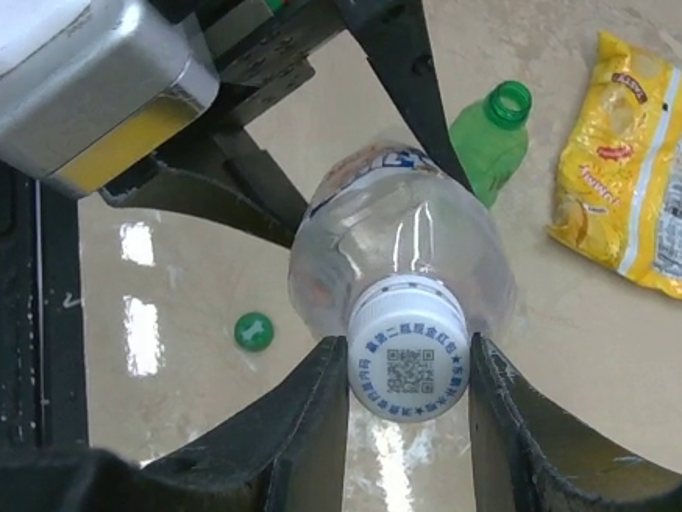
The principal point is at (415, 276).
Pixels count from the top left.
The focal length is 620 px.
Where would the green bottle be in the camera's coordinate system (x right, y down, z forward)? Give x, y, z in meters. [0.050, -0.101, 0.427]
